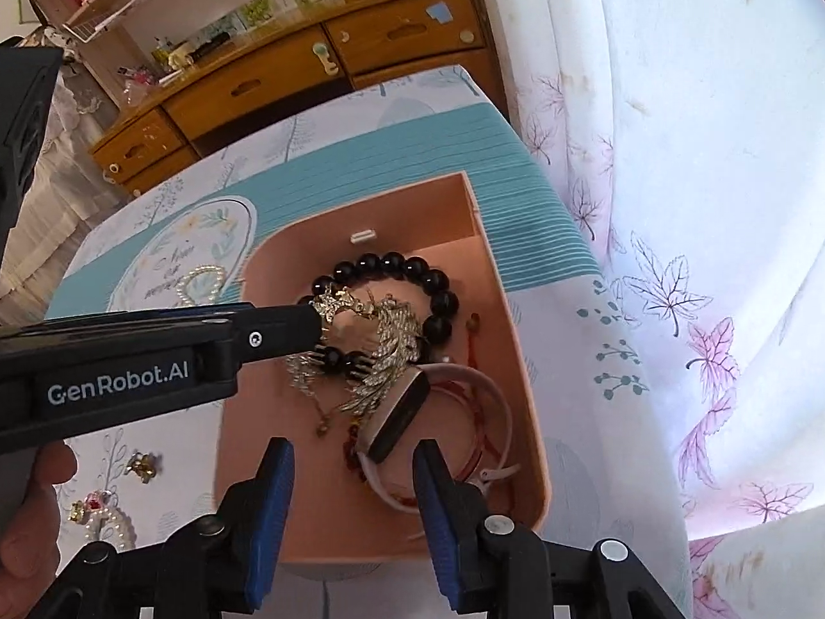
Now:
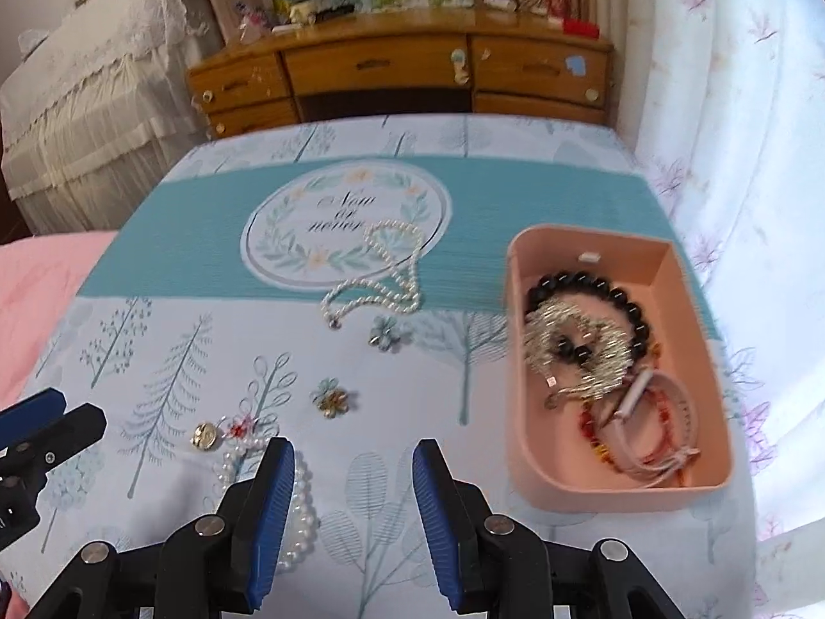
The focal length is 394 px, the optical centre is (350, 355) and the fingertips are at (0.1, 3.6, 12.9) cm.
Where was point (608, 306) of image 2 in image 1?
[403, 286]
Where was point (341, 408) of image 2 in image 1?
[149, 473]
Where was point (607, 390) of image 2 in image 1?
[378, 402]
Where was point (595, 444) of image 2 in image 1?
[362, 479]
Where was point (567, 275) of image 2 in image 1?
[346, 265]
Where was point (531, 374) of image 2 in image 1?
[302, 398]
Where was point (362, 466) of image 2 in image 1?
[165, 526]
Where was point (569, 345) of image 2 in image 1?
[336, 353]
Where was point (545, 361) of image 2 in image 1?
[308, 379]
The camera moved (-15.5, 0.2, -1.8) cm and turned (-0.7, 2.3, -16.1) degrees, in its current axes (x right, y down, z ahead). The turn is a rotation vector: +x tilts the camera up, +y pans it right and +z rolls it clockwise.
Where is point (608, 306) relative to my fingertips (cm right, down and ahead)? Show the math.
Same point in image 1: (403, 286)
Lens distortion: too large to triangulate
Depth ~ 24.3 cm
Right of the camera ~ 19.0 cm
Down from the camera ~ -3.6 cm
Offset = (right, down, depth) - fingertips = (19.0, -3.6, 24.3) - (0.1, 3.6, 12.9) = (18.9, -7.2, 11.4) cm
Between the fingers? no
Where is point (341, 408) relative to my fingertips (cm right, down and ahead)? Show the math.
Same point in image 1: (149, 473)
Lens distortion: too large to triangulate
Depth ~ 24.6 cm
Right of the camera = (x - centre x) * depth / focal length = (341 - 350) * 24.6 / 394 = -0.6 cm
Down from the camera = (y - centre y) * depth / focal length = (408 - 355) * 24.6 / 394 = 3.3 cm
Offset = (right, down, depth) - fingertips = (-0.6, 3.3, 24.6) - (0.1, 3.6, 12.9) = (-0.7, -0.3, 11.7) cm
Between the fingers? no
